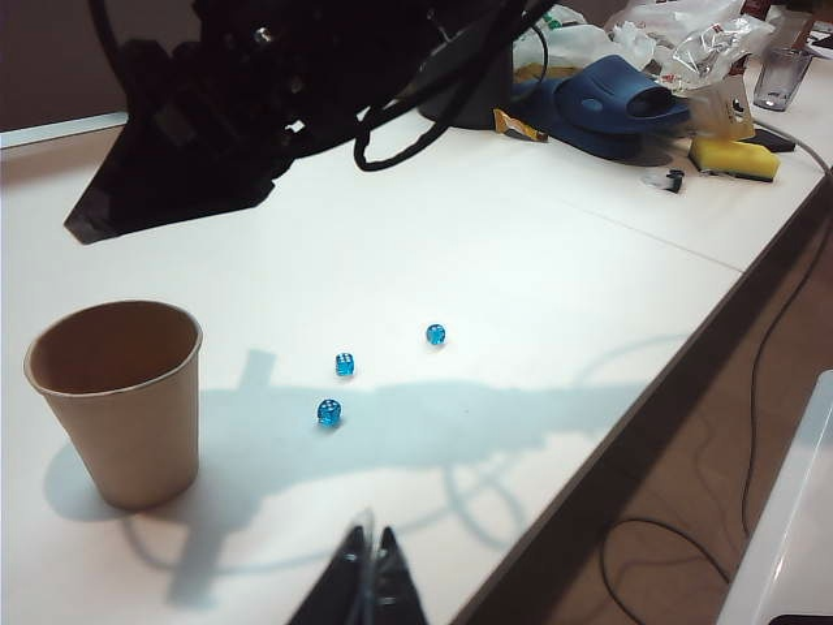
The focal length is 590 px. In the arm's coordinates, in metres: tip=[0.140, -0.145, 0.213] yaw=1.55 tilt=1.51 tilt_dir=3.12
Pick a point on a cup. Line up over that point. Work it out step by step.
Cup: at (117, 397)
Going straight down, the gripper lands: below the image
Offset right in the image: about -0.124 m
Offset up in the image: about 0.137 m
Image right, in the arm's axes = (cos(yaw), sin(yaw)) = (cos(1.55), sin(1.55)) = (0.021, 1.000)
Image up, in the arm's axes = (-sin(yaw), cos(yaw)) = (-1.000, 0.021)
Move = offset right * image right + offset up * image up = -0.124 * (0.021, 1.000) + 0.137 * (-1.000, 0.021) = (-0.140, -0.121) m
Goal = tip + move = (0.140, -0.145) + (-0.140, -0.121) = (0.000, -0.266) m
Distance to move = sqrt((-0.140)^2 + (-0.121)^2) = 0.185 m
Lined up before the move (within 0.02 m)? 0.185 >= 0.02, so no
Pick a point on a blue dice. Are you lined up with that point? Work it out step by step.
Blue dice: at (345, 366)
Going straight down, the gripper lands: below the image
Offset right in the image: about -0.046 m
Offset up in the image: about 0.273 m
Image right, in the arm's axes = (cos(yaw), sin(yaw)) = (cos(1.55), sin(1.55)) = (0.021, 1.000)
Image up, in the arm's axes = (-sin(yaw), cos(yaw)) = (-1.000, 0.021)
Move = offset right * image right + offset up * image up = -0.046 * (0.021, 1.000) + 0.273 * (-1.000, 0.021) = (-0.274, -0.040) m
Goal = tip + move = (0.140, -0.145) + (-0.274, -0.040) = (-0.134, -0.185) m
Distance to move = sqrt((-0.274)^2 + (-0.040)^2) = 0.277 m
Lined up (within 0.02 m)? 0.277 >= 0.02, so no
